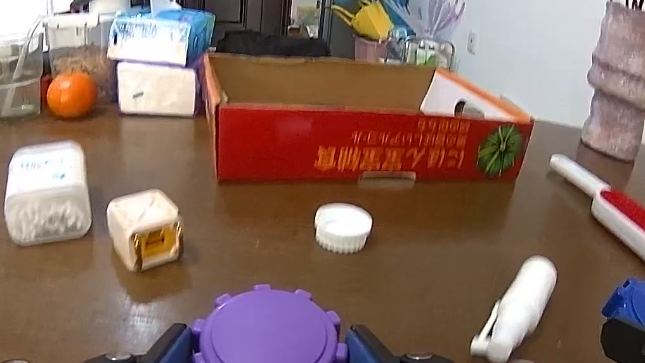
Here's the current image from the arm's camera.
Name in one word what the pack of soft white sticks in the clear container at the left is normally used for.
cleaning
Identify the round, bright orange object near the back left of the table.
an orange fruit
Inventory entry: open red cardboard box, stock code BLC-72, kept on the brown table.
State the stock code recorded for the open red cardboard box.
BLC-72
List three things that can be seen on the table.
red cardboard box, orange fruit, white cap
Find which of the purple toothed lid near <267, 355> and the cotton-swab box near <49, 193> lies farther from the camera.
cotton-swab box
